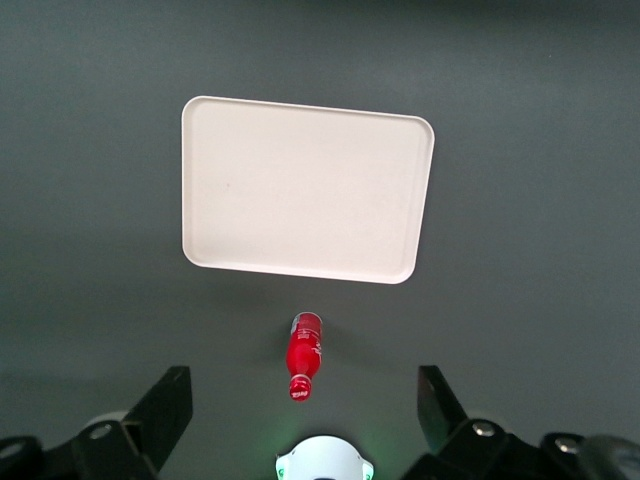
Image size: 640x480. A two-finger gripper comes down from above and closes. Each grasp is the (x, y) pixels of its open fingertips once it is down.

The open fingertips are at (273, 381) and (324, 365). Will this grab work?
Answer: Yes

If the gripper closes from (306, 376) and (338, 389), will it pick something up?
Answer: No

